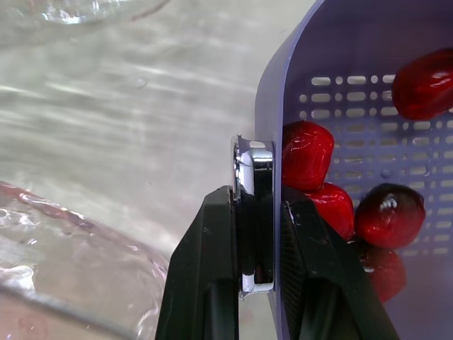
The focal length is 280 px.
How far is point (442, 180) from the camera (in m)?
0.14
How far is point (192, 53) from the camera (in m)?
0.14
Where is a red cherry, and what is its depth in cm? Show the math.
Location: (307, 148)
Edge pixels: (306, 190), (309, 122)
Span in pixels = sqrt((309 - 306)^2 + (190 - 122)^2) = 68 px
True span: about 2.9 cm
Distance from the camera = focal length * true span / span in pixels = 280 * 2.9 / 68 = 11.9 cm
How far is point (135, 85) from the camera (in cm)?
13.5
